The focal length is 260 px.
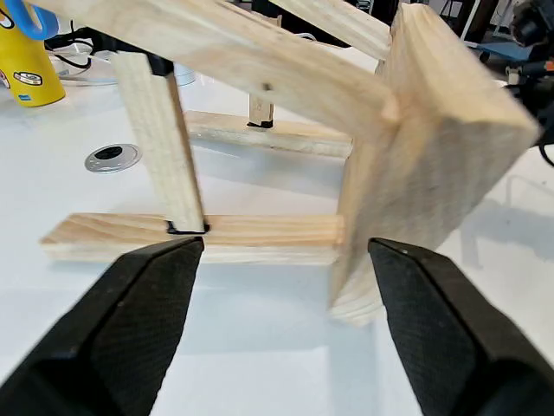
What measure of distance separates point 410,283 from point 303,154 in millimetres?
256

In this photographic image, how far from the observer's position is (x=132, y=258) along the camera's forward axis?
69 millimetres

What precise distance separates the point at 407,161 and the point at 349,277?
6.4cm

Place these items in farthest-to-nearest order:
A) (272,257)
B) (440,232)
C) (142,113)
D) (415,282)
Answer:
(272,257) → (142,113) → (440,232) → (415,282)

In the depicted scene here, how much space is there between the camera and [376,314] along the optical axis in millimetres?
156

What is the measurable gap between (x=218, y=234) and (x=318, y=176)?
0.448 ft

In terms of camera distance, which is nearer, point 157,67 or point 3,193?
point 157,67

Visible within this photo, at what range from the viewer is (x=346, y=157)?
0.963 ft

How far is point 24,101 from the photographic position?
40.0 centimetres

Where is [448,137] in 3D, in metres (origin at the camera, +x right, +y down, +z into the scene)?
(0.048, -0.026, 0.075)

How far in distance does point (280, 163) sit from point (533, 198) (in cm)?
25.7

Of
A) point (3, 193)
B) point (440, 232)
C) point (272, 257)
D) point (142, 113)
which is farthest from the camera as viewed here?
point (3, 193)

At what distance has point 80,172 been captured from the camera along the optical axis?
284 mm

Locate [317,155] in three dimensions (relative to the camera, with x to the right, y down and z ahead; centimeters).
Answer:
(4.0, -8.2, 30.3)

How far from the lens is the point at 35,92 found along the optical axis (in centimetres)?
39.4

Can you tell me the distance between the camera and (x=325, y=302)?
0.175 meters

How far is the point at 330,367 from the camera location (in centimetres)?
14.9

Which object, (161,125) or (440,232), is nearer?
(440,232)

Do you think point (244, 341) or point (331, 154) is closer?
point (244, 341)

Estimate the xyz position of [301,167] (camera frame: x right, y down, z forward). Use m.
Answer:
(0.021, -0.064, 0.286)

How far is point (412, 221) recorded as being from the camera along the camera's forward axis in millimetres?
100

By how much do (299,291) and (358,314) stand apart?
41 mm
